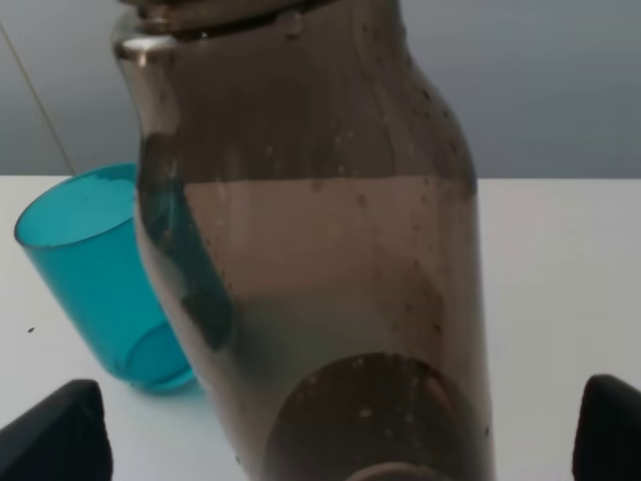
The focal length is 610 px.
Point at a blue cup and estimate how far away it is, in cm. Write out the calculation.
Position in the image: (92, 215)
Endpoints: (69, 180), (125, 380)
Span in the image = √((125 − 69)² + (380 − 180)²) = 208 px
Physical span ≈ 9.5 cm
Depth = focal length × physical span ÷ span in the image = 610 × 9.5 ÷ 208 = 27.9 cm
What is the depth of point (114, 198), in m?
0.284
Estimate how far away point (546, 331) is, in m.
0.281
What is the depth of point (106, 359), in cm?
27.8
